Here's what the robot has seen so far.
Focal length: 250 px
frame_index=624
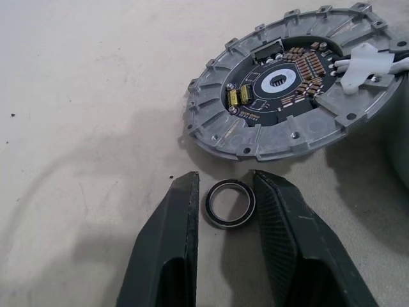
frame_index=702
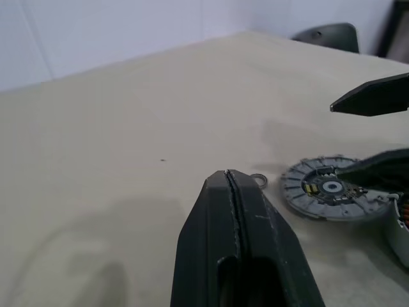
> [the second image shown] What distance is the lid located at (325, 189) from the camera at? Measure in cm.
22
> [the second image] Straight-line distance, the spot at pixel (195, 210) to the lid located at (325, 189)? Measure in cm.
18
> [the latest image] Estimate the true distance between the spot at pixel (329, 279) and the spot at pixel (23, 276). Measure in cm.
22
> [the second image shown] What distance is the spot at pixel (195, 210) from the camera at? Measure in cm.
7
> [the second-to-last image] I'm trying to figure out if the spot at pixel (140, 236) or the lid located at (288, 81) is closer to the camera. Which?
spot at pixel (140, 236)
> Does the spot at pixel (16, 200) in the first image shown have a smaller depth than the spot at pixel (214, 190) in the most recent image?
No.
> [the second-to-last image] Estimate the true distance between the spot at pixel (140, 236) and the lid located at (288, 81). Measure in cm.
8
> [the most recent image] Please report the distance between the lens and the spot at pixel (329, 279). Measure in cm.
17
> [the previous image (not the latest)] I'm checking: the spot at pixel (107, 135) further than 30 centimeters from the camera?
No.
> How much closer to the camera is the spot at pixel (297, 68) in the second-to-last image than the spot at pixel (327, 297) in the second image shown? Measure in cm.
5
